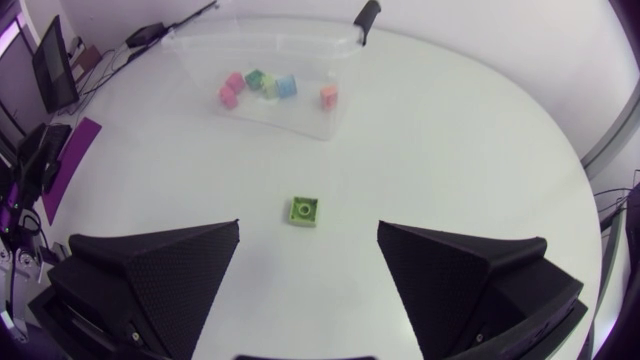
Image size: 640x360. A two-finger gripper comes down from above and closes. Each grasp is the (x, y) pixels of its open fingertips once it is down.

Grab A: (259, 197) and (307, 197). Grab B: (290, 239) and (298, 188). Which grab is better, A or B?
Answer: B

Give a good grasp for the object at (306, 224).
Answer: [[284, 211], [327, 216]]

